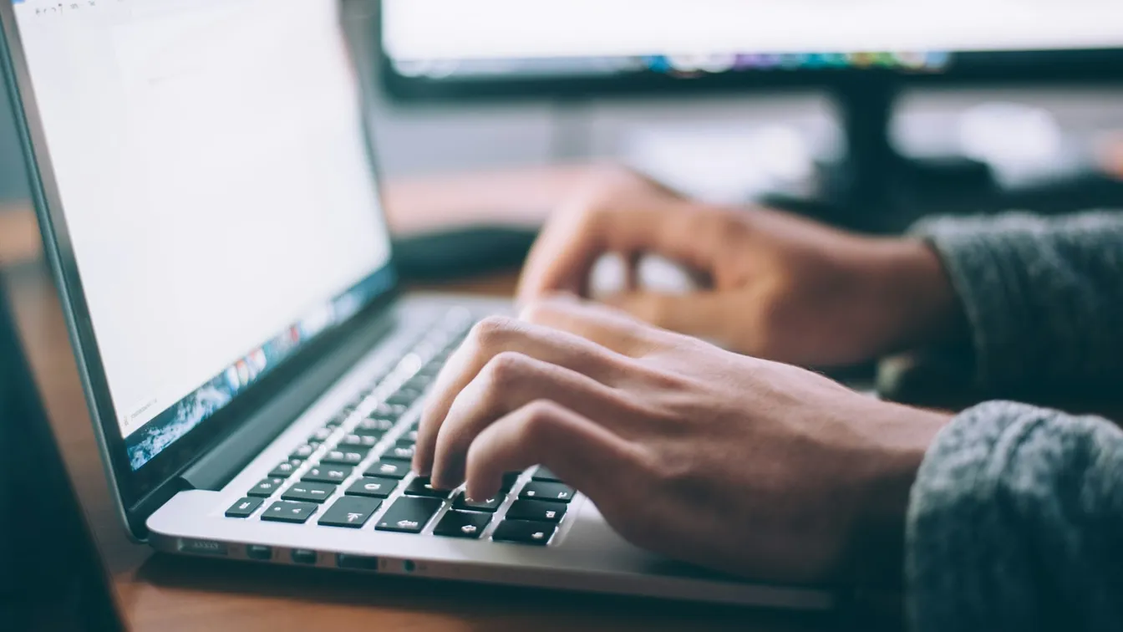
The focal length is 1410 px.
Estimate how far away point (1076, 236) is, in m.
0.543
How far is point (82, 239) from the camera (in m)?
0.408
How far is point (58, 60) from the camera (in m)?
0.409
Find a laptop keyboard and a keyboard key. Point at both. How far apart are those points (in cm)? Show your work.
Laptop keyboard: at (384, 476), depth ~ 43.1 cm
Keyboard key: at (409, 514), depth ~ 41.1 cm
Difference across the image ~ 1.3 cm
Depth difference = 43.1 - 41.1 = 2.0 cm
Distance = sqrt(difference across the image**2 + depth difference**2) = sqrt(1.3**2 + 2.0**2) = 2.4 cm
